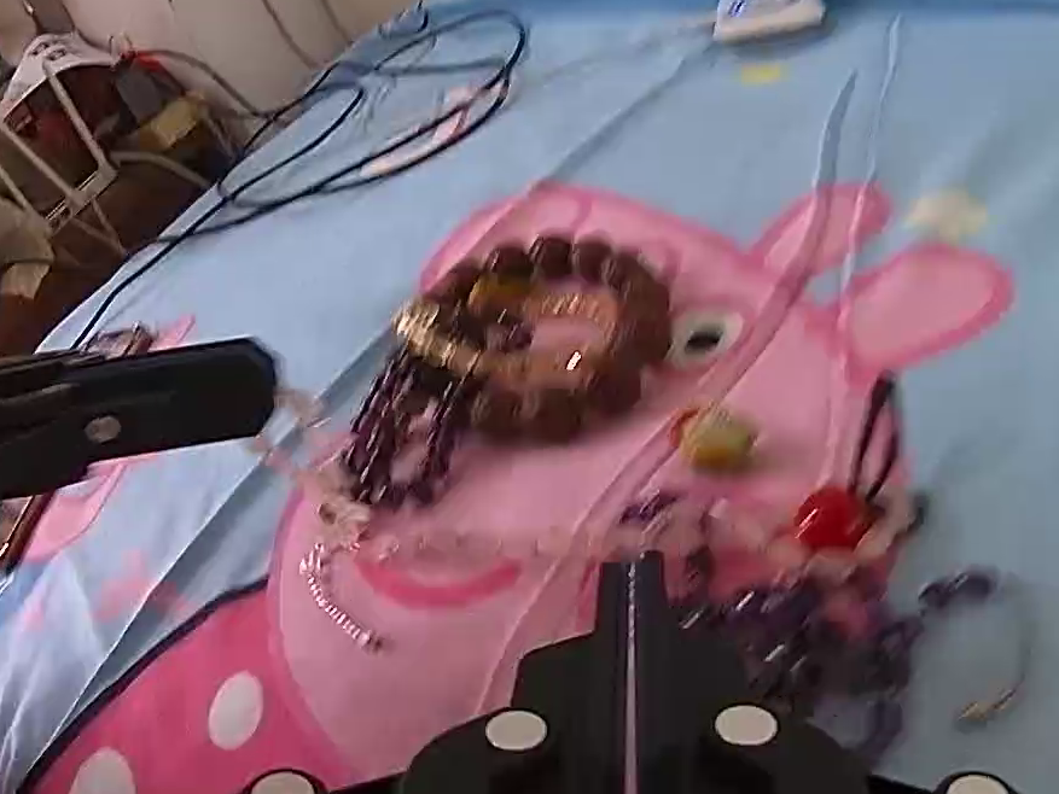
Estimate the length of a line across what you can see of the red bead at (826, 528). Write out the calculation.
True size: about 1.6 cm
Edge pixels: (810, 552), (854, 491)
Size in the image = sqrt((854 - 810)^2 + (552 - 491)^2) = 75 px
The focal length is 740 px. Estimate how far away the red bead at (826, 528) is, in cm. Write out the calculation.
Depth = focal length * true size / size in the image = 740 * 1.6 / 75 = 15.8 cm
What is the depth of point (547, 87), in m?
0.404
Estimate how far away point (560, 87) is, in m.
0.398
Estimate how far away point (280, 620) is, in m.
0.194
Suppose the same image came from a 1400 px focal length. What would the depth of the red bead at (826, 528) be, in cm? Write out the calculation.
Depth = focal length * true size / size in the image = 1400 * 1.6 / 75 = 29.9 cm
